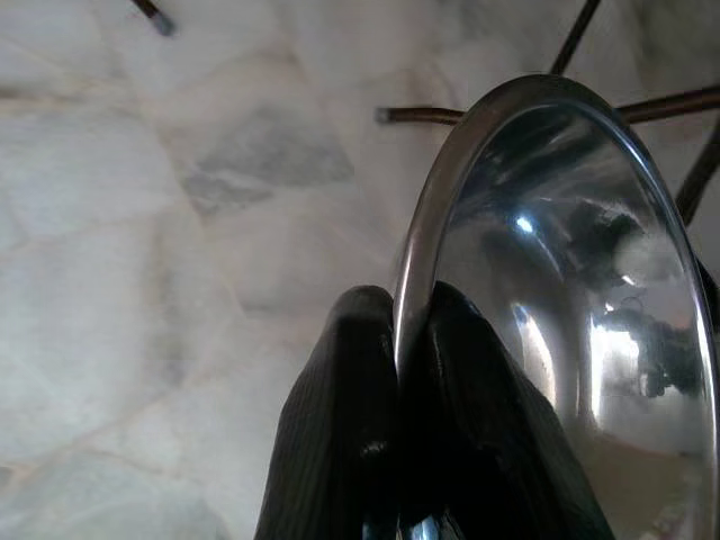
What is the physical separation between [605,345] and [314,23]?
2.648ft

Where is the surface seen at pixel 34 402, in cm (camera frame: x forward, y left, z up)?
(61.8, 44.8, -18.2)

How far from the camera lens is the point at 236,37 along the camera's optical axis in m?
0.790

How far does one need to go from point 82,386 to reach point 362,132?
0.573 metres

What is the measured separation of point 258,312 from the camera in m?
0.671

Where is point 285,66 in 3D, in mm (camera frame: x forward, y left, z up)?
(788, 136, 349)

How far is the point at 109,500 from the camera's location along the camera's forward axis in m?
0.606

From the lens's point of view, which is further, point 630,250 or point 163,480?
point 163,480

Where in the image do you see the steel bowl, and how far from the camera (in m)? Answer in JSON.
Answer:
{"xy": [561, 303], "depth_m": 0.169}

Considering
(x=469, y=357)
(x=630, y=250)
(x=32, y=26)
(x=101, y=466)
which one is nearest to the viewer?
(x=469, y=357)

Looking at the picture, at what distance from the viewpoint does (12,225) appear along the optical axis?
661 mm

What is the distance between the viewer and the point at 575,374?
0.170 meters

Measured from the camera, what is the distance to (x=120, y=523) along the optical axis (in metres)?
0.603

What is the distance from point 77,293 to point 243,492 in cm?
36.7

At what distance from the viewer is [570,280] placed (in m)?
0.169

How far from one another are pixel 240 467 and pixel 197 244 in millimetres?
324

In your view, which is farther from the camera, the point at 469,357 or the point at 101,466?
the point at 101,466

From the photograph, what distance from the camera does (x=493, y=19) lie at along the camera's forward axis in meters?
0.821
